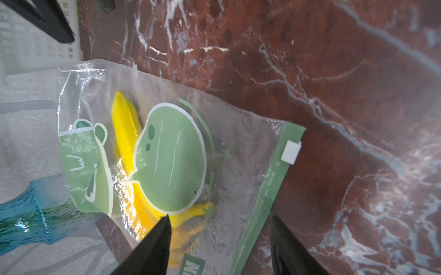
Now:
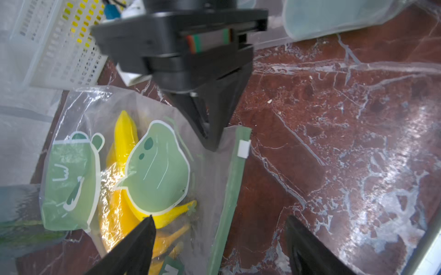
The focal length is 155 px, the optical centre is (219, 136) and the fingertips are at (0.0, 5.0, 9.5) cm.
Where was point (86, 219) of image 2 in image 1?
[107, 211]
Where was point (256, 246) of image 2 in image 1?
[308, 227]
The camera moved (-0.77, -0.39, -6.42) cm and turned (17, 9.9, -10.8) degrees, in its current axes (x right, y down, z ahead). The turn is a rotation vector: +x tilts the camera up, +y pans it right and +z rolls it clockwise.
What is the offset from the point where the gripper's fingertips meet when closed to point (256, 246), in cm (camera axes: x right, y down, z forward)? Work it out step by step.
In image 1: (308, 227)
Lens distortion: small
With the camera's turn undone = (308, 227) rotated by (-17, -9.9, 10.8) degrees = (268, 310)
Disparity in y = 310 - 246 = 64 px
Pixels from centre = 310 - 136 = 174 px
Depth = (focal length × move down - pixels from centre × move ahead) / disparity = (155 × (-0.39) - 174 × (-6.42)) / 64 = (-60.45 - (-1117.08)) / 64 = 1056.63 / 64 = 16.5 cm
Right of the camera ≈ 4.0 cm
Down from the camera ≈ 10.9 cm
Offset = (right, down, depth) - fingertips = (4.0, 10.9, 16.5) - (0.0, 5.0, 9.5) = (4.0, 5.9, 7.0) cm
Between the fingers? no
